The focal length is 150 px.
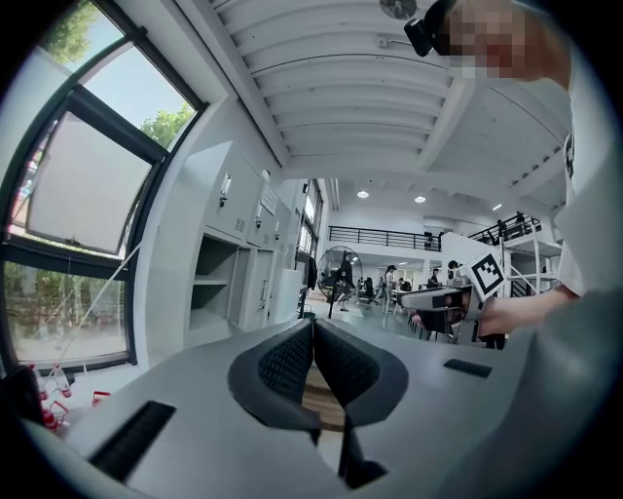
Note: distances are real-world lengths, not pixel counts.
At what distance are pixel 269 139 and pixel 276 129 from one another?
0.191m

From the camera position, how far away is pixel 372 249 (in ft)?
19.081

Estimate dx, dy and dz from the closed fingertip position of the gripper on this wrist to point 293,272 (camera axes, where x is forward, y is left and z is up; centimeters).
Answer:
(148.6, 21.3, -21.8)

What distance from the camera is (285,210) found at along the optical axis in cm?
130.7

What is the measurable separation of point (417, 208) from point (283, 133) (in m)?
5.864

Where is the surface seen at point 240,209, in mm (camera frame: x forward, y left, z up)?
(751, 392, 213)

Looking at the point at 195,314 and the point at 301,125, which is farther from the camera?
the point at 301,125

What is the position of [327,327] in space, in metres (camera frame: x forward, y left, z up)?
(0.095, -0.011, -0.056)

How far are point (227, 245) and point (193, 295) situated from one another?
1.488 feet

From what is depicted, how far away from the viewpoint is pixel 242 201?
2.485 feet

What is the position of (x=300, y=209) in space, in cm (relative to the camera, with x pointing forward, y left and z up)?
(303.7, 25.0, 81.5)

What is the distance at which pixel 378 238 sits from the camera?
595.6cm

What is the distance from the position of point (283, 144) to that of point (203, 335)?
2197mm

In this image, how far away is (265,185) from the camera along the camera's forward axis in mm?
932

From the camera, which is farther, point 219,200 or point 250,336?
point 219,200

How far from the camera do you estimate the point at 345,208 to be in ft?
20.067

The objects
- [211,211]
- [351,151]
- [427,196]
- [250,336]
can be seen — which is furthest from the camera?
[427,196]

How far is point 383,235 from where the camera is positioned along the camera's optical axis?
5915 mm

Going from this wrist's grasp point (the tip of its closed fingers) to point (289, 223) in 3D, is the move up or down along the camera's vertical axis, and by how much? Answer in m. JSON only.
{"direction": "up", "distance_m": 0.291}

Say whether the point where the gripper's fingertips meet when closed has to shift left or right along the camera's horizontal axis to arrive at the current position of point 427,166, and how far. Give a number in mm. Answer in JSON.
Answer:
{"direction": "right", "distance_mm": 1439}

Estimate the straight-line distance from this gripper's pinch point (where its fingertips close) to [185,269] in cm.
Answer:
64.9

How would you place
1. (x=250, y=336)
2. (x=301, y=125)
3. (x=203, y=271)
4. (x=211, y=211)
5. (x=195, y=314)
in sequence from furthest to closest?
(x=301, y=125) → (x=203, y=271) → (x=195, y=314) → (x=211, y=211) → (x=250, y=336)

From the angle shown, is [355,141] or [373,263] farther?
[373,263]

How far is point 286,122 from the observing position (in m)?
1.455

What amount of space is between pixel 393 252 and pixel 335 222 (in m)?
2.729

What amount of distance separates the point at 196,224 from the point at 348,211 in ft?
20.006

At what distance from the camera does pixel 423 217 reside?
17.270ft
